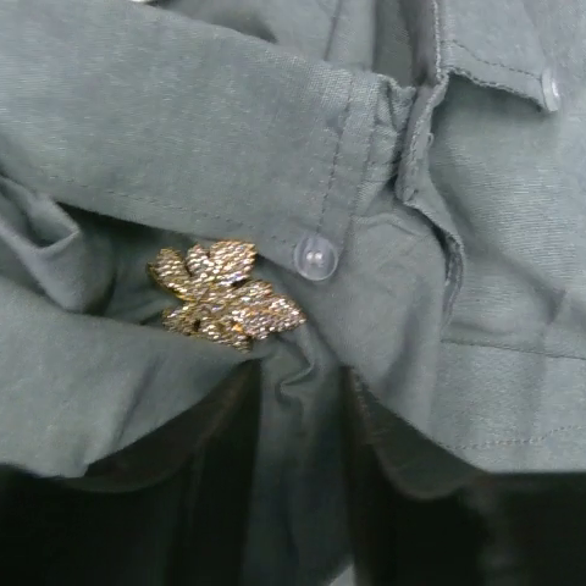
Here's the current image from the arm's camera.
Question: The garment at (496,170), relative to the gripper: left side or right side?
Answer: Right

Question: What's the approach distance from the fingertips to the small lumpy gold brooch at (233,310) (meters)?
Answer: 0.007 m

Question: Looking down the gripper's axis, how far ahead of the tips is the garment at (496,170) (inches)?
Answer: 1.8 in

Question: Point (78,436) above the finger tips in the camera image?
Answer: No

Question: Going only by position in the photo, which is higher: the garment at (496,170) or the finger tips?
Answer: The garment at (496,170)

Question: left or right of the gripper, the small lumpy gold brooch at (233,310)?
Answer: Left

